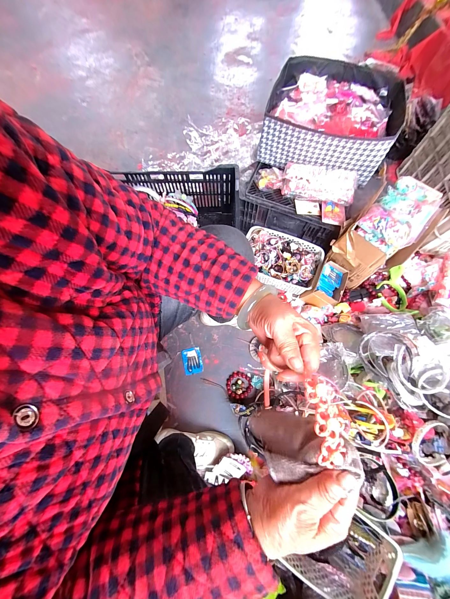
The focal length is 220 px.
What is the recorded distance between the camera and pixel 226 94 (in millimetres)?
1366

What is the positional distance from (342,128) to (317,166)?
0.119 meters

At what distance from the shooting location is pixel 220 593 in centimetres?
18.4

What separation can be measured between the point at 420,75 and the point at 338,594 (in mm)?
2458

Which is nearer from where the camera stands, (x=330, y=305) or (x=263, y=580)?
(x=263, y=580)

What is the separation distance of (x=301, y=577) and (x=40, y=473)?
748 millimetres

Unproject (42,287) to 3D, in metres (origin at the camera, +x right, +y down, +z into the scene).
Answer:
(-0.135, -0.009, 0.160)

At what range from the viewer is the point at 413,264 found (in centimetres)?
82.8

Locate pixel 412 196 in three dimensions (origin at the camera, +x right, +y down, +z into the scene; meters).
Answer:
(0.588, -0.323, 0.676)

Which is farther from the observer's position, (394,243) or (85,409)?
(394,243)

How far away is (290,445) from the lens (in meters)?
0.231

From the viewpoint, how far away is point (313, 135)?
651 millimetres

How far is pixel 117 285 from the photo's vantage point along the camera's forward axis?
23.4 cm

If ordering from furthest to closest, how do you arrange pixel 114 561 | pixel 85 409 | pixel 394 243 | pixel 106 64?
pixel 106 64
pixel 394 243
pixel 114 561
pixel 85 409

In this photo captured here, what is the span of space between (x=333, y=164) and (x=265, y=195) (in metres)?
0.236

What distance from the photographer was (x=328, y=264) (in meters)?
0.767

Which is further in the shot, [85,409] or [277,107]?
[277,107]

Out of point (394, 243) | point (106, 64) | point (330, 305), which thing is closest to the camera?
point (394, 243)

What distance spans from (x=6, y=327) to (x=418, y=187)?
988mm

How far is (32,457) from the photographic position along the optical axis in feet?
0.510

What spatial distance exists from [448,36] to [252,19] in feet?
4.321

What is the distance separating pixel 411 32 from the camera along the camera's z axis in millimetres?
1255

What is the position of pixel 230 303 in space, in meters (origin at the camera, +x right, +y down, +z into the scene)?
(0.007, 0.006, 0.288)
